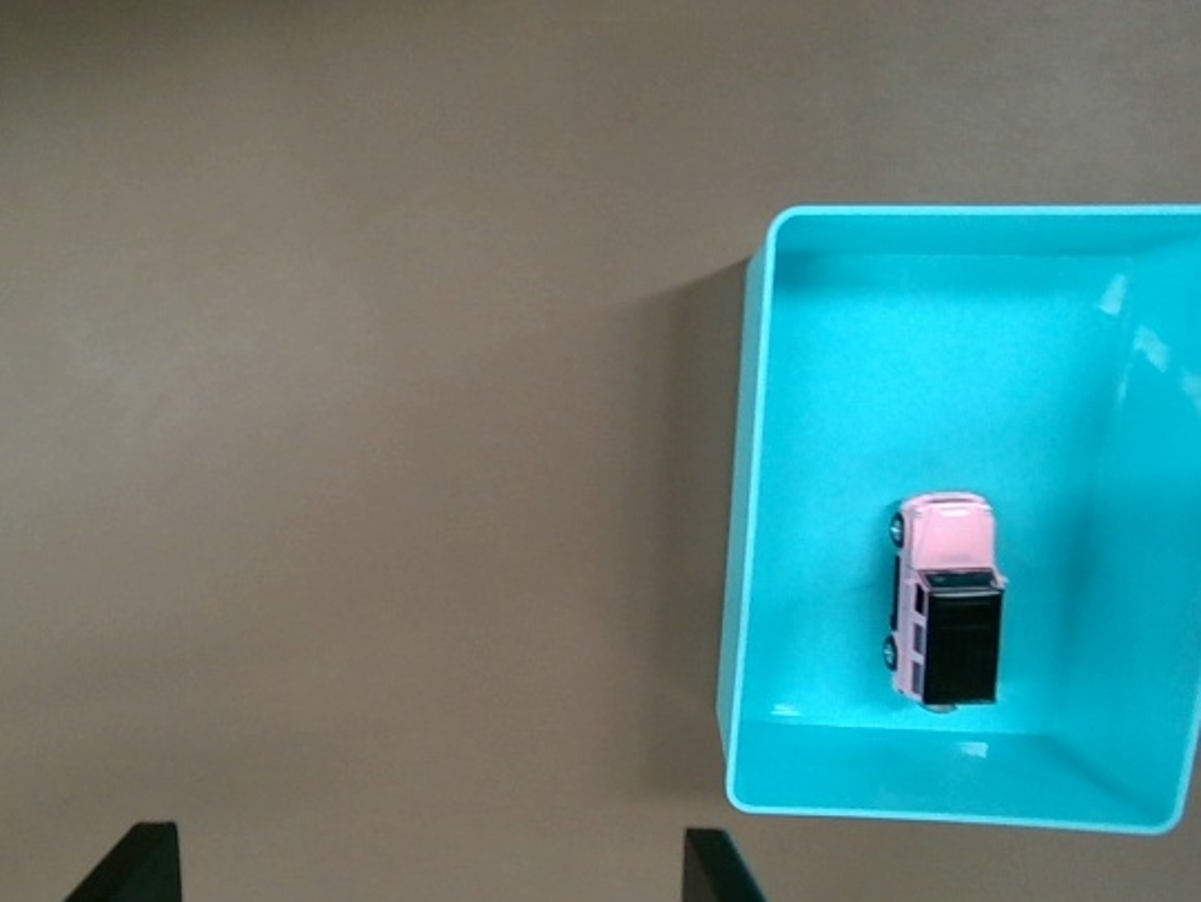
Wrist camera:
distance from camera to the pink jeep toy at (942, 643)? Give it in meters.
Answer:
0.492 m
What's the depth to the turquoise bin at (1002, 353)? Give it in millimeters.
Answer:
503 mm
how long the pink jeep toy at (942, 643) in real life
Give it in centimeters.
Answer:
12.5 cm
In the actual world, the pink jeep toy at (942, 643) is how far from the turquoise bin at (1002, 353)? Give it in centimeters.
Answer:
17.6 cm
